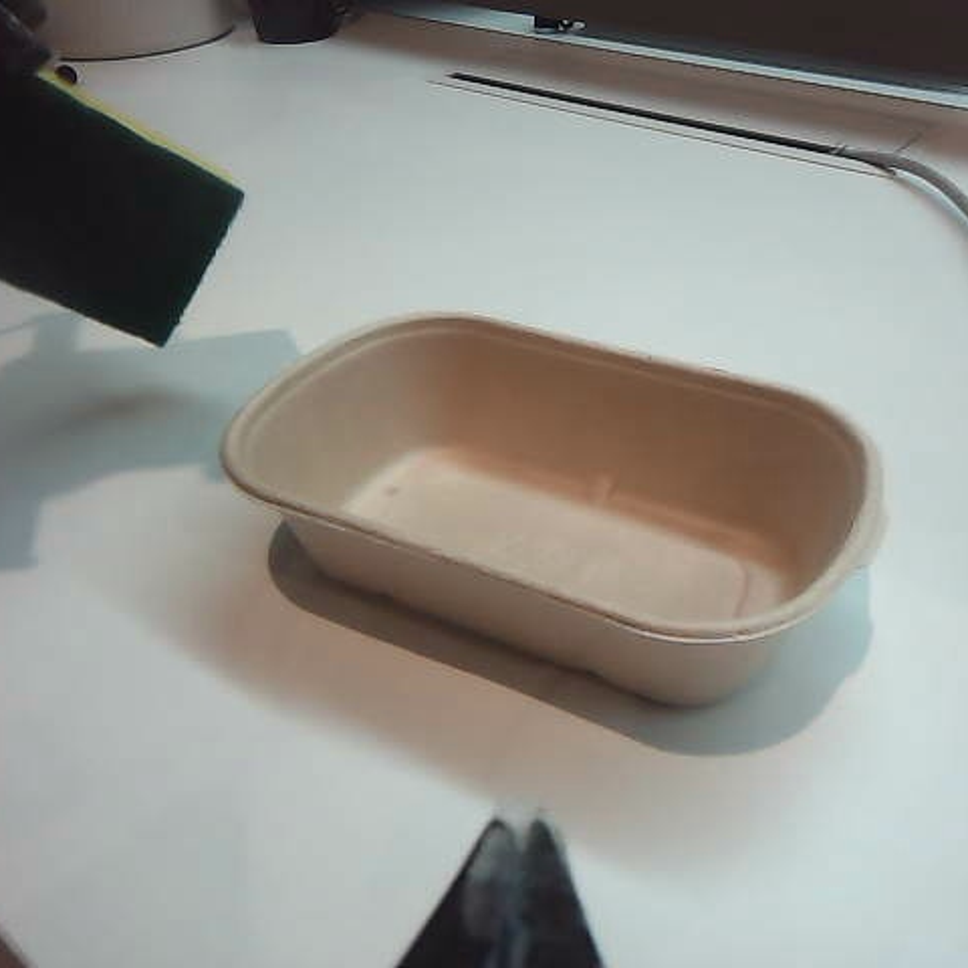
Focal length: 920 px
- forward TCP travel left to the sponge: 18.9 cm.
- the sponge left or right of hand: Left.
